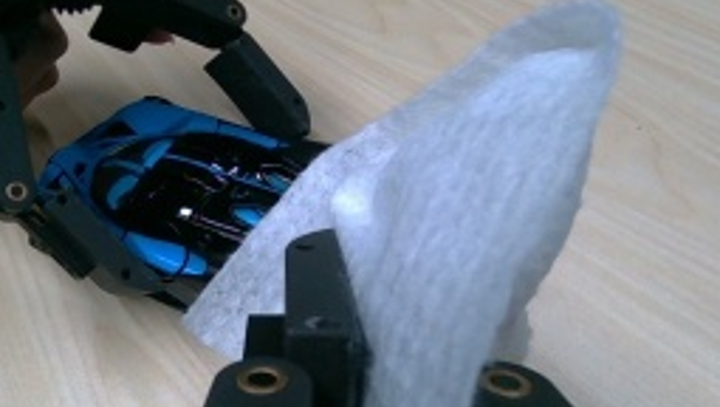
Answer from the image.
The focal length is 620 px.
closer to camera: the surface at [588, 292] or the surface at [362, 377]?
the surface at [362, 377]
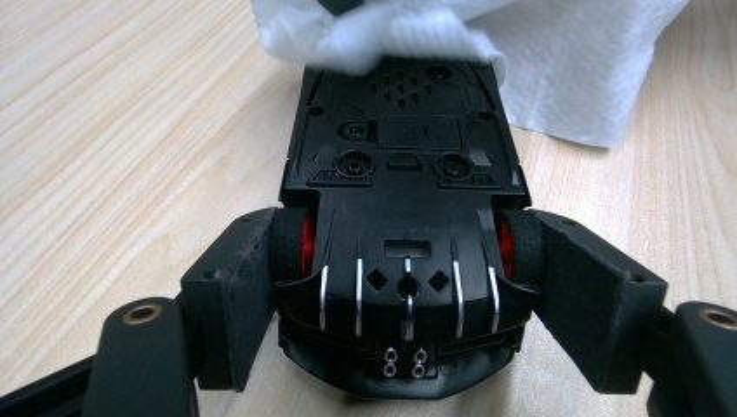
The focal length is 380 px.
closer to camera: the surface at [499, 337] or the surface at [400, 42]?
the surface at [499, 337]
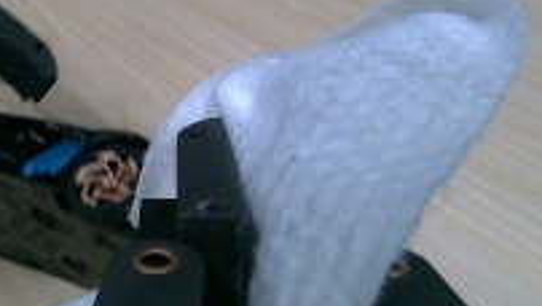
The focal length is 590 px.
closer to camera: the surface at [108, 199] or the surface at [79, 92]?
the surface at [108, 199]
